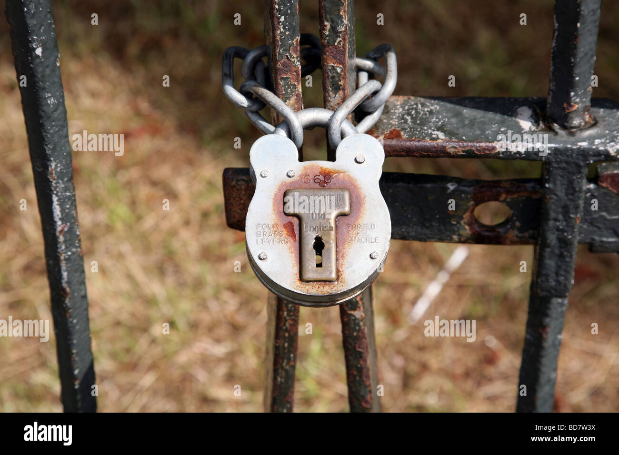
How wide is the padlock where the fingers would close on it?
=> 0.064 metres
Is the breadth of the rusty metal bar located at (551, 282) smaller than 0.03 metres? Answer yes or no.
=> yes
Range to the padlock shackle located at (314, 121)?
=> 0.435 metres
